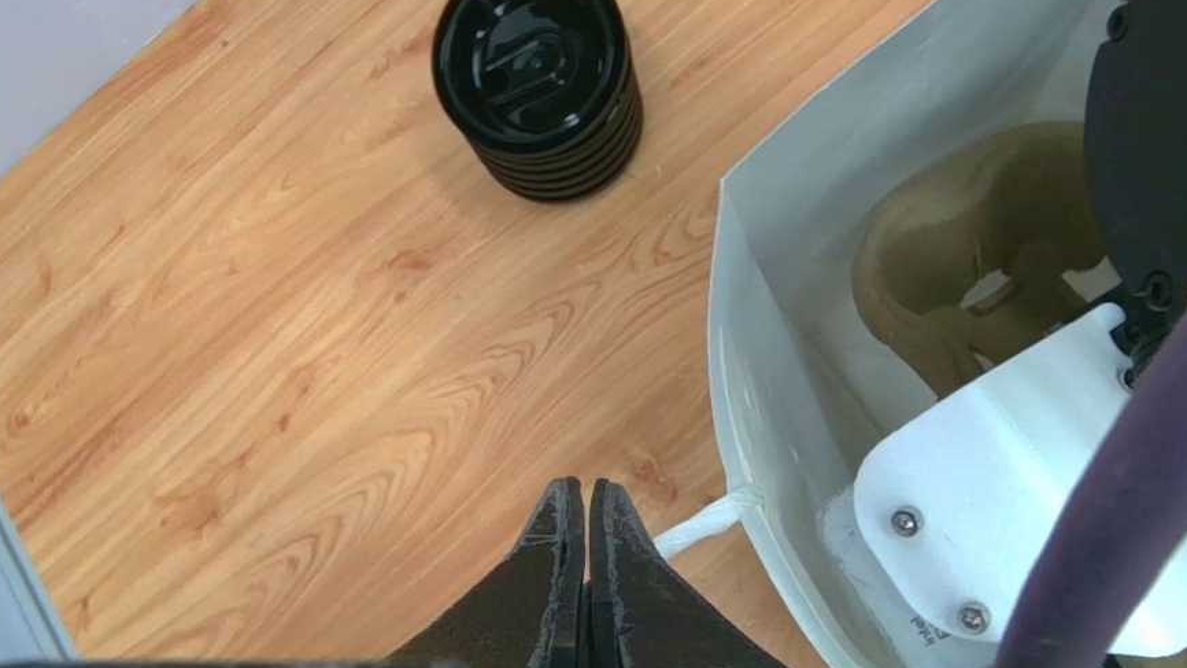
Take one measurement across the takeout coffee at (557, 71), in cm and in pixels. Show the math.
True span ~ 8.8 cm
Endpoints: (441, 106), (629, 50)
Apparent span = sqrt((629 - 441)**2 + (106 - 50)**2) = 196 px
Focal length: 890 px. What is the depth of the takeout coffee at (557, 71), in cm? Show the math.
Depth = focal length * true span / apparent span = 890 * 8.8 / 196 = 40.0 cm
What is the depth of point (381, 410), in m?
0.49
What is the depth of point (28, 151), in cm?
57.5
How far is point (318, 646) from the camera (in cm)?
47.3
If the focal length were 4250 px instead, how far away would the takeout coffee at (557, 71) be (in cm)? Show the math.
Depth = focal length * true span / apparent span = 4250 * 8.8 / 196 = 190.8 cm
